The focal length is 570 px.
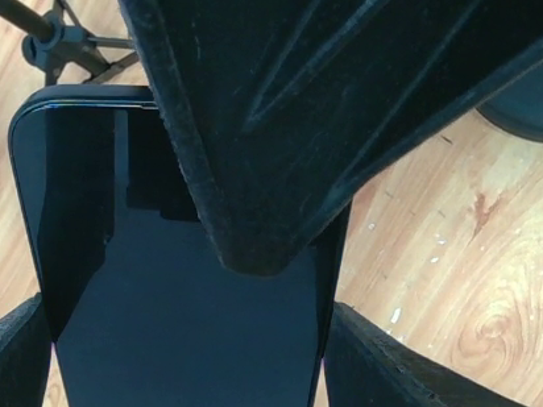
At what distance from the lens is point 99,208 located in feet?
0.383

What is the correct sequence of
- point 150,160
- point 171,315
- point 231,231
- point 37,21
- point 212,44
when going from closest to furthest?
point 212,44 < point 231,231 < point 150,160 < point 171,315 < point 37,21

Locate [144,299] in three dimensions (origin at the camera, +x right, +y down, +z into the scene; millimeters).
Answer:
(-30, 23, 130)

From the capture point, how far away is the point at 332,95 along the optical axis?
0.079 metres

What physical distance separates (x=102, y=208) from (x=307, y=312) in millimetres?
54

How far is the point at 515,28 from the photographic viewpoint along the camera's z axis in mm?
73

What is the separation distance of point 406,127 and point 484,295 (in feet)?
0.872

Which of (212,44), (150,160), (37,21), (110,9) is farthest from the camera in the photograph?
(110,9)

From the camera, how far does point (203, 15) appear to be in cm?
6.5

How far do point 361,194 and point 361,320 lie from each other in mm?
229

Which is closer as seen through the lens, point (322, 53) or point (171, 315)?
point (322, 53)

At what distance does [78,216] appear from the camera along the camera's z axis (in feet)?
0.386

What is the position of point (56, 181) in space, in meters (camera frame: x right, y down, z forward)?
(-0.044, -0.005, 0.113)

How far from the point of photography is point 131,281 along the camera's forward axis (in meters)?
0.127

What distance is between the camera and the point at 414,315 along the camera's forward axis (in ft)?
1.092

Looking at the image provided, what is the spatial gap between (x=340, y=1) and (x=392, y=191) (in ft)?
0.945

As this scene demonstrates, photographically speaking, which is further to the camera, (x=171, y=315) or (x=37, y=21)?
(x=37, y=21)

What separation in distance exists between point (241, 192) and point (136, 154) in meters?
0.034

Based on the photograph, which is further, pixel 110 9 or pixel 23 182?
pixel 110 9

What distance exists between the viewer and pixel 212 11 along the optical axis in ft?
0.214

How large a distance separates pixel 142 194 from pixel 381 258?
0.818 feet

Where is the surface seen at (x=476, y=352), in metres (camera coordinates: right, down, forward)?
(0.110, 0.081, 0.320)

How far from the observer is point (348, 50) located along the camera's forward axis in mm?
74
